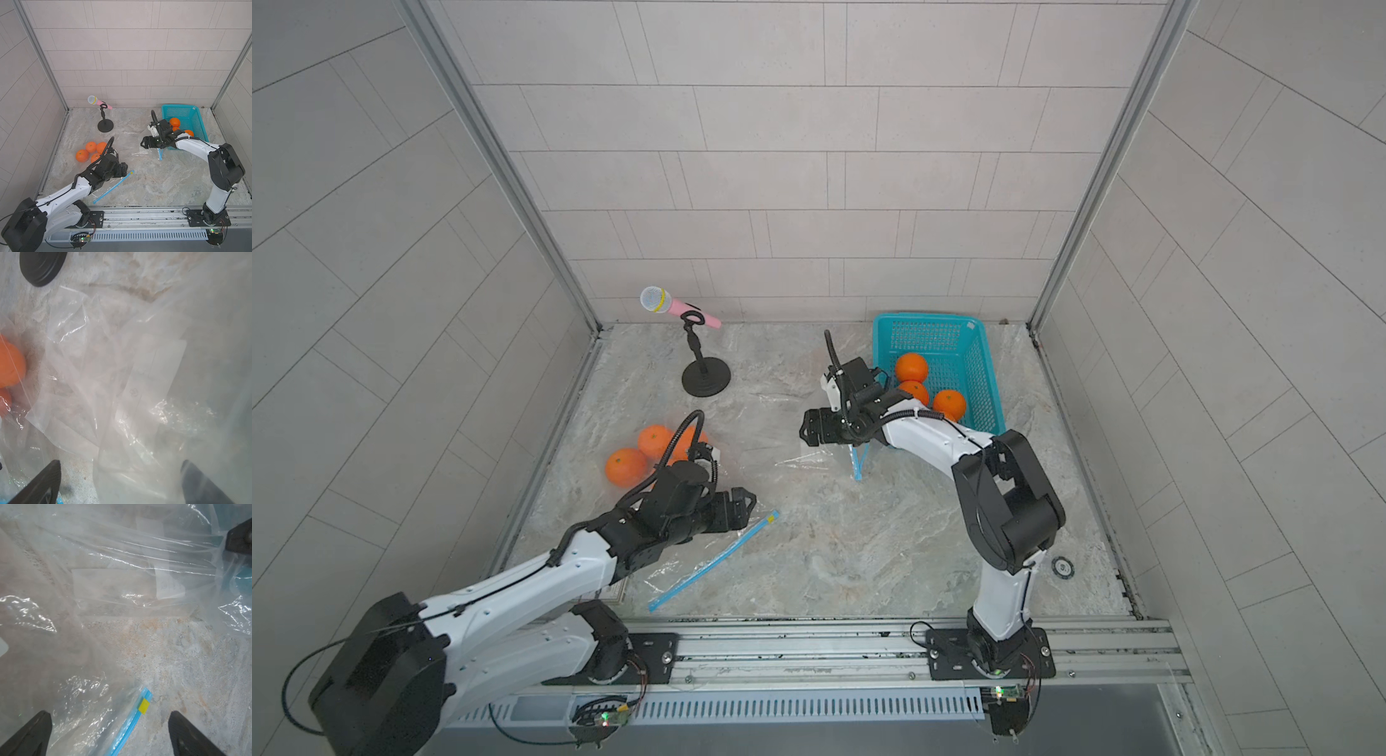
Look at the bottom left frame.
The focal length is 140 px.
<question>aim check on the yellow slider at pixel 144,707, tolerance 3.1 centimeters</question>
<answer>no</answer>
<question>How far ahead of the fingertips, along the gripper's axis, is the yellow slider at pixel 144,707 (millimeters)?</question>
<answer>Roughly 50 millimeters.</answer>
